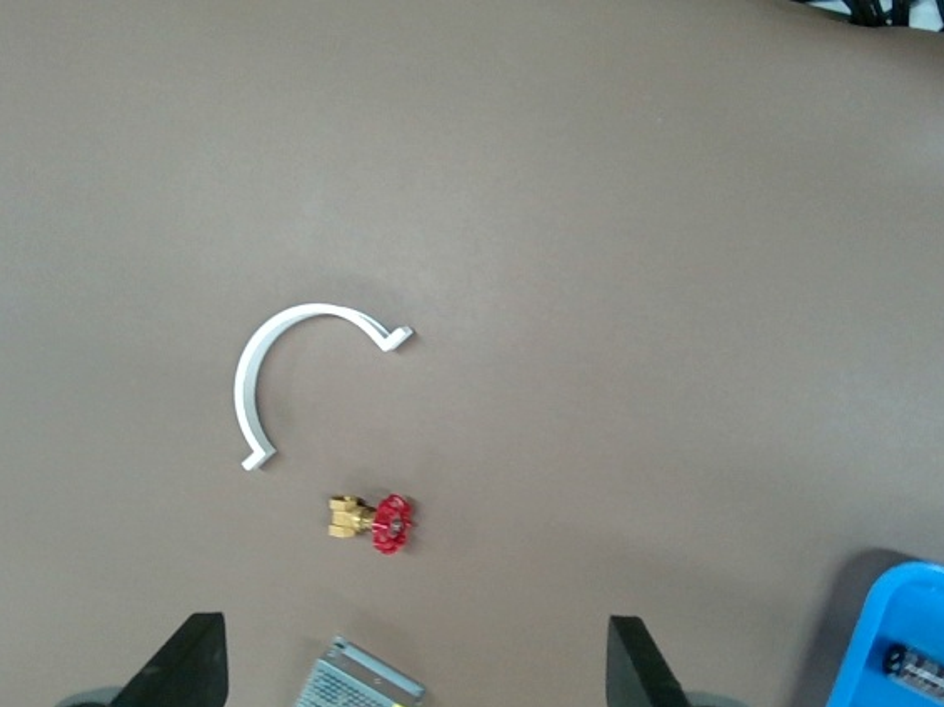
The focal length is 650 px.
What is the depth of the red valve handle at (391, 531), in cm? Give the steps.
Physical size ≈ 4.9 cm
Endpoints: (391, 496), (391, 552)
Apparent size = 552 - 496 = 56 px
Depth = focal length · physical size / apparent size = 650 · 4.9 / 56 = 56.9 cm
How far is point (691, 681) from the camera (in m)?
0.557
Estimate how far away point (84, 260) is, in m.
0.641
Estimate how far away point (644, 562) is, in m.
0.558
